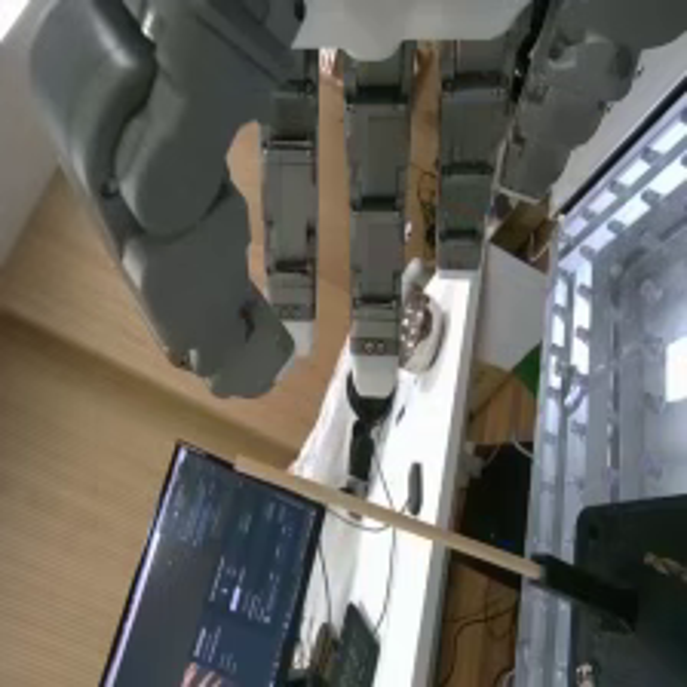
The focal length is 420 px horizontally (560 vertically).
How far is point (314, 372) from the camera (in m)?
2.530
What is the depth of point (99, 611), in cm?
220.5
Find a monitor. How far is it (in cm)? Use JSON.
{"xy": [219, 596], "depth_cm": 81.7}
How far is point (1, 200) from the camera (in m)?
2.153
